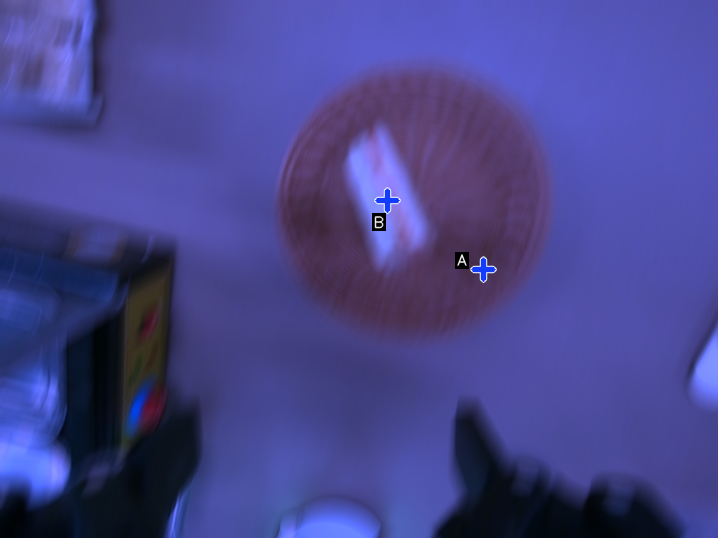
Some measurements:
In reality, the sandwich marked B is 5.2 cm wide.
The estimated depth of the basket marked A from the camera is 51.2 cm.
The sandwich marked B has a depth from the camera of 42.4 cm.
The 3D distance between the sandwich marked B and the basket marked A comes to 16.0 cm.
